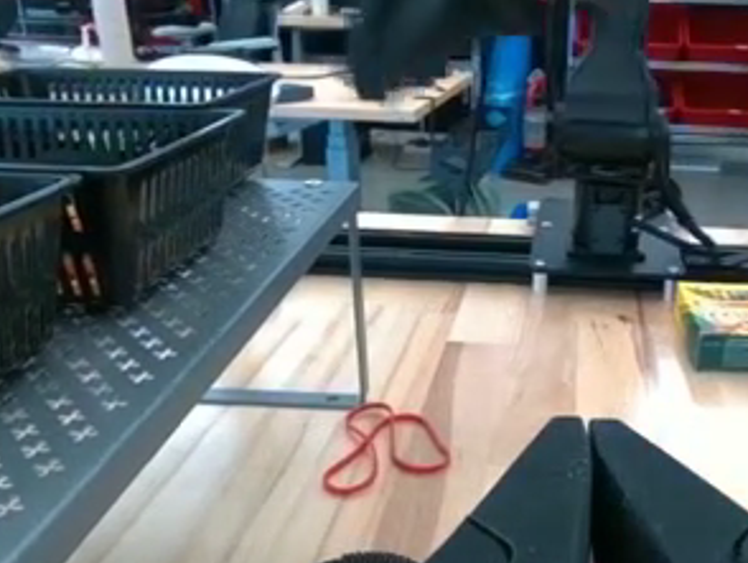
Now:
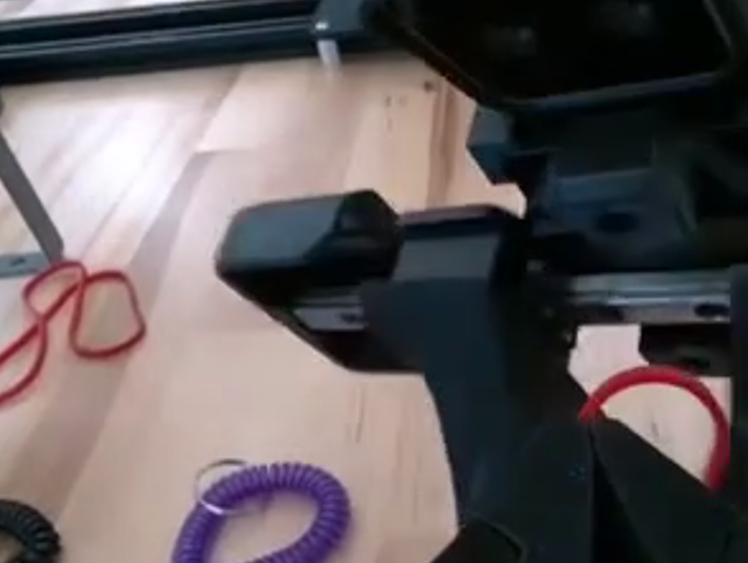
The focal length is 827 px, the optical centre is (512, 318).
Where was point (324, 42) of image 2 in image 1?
[538, 274]
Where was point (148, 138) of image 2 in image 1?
[405, 326]
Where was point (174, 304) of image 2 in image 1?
[468, 445]
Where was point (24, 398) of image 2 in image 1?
[368, 492]
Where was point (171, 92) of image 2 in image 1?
[414, 296]
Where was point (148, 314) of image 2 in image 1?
[450, 449]
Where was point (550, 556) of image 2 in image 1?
on the gripper
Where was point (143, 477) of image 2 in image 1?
hidden
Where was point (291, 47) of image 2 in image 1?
[505, 275]
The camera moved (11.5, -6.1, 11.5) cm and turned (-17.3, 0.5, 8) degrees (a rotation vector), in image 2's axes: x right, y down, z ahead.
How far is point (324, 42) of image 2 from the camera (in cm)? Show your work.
In image 1: (538, 274)
Lens distortion: small
With the camera's turn undone = (538, 274) rotated by (17.3, -0.5, -8) degrees = (507, 9)
Parallax in x = 507 − 324 = 183 px
Pixels from centre = 507 − 512 = -5 px
Depth = (focal length × move right − pixels from centre × move ahead) ÷ parallax = (827 × 11.5 − (-5) × 11.5) ÷ 183 = (9510.5 − (-57.5)) ÷ 183 = 9568 ÷ 183 = 52.3 cm
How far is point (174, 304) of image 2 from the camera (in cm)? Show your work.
In image 1: (468, 445)
Lens distortion: small
With the camera's turn undone = (468, 445) rotated by (17.3, -0.5, -8) degrees = (461, 200)
Parallax in x = 461 − 174 = 287 px
Pixels from centre = 461 − 512 = -51 px
Depth = (focal length × move right − pixels from centre × move ahead) ÷ parallax = (827 × 11.5 − (-51) × 11.5) ÷ 287 = (9510.5 − (-586.5)) ÷ 287 = 10097 ÷ 287 = 35.2 cm
